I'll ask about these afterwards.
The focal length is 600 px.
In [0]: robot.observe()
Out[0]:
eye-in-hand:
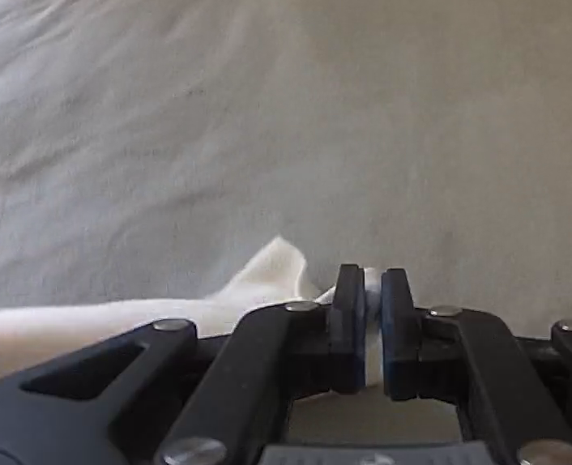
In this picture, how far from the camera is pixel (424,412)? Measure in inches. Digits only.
6.6
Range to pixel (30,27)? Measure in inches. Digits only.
15.2
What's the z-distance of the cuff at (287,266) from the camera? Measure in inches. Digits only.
8.5
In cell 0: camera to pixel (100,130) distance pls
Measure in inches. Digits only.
11.8
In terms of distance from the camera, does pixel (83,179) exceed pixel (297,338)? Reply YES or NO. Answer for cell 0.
YES
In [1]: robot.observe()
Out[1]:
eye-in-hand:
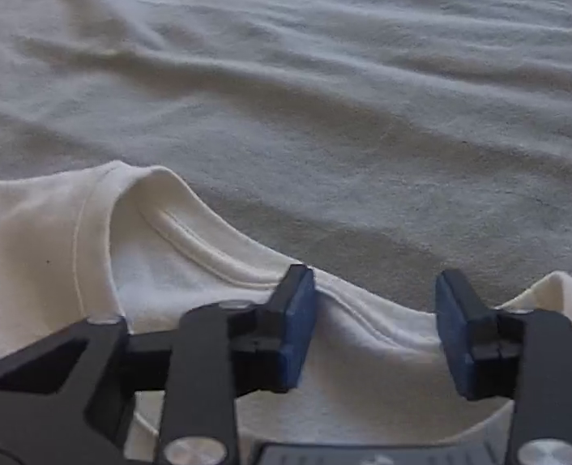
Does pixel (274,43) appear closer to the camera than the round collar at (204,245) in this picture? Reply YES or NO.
NO
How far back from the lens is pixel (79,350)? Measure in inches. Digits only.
3.4
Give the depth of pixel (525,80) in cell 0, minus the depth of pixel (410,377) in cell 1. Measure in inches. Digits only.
4.9
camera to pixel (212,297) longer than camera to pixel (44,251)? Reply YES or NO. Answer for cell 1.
NO
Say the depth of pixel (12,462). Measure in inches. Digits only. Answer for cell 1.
2.3
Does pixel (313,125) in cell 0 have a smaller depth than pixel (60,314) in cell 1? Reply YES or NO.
NO
